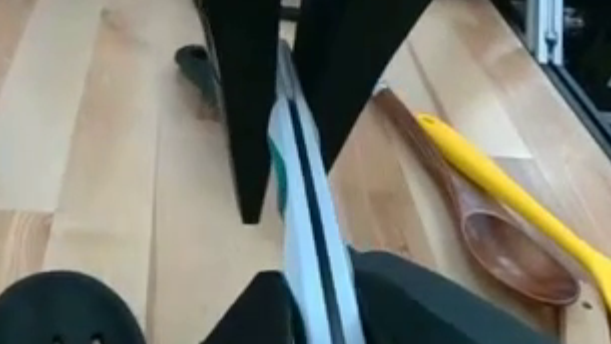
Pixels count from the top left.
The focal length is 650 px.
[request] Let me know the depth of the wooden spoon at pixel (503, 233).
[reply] 320 millimetres
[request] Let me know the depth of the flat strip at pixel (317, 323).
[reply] 85 millimetres
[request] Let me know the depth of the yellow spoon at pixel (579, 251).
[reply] 316 millimetres
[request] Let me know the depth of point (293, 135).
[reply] 123 millimetres
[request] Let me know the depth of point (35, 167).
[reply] 309 millimetres
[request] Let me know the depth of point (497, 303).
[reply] 296 millimetres
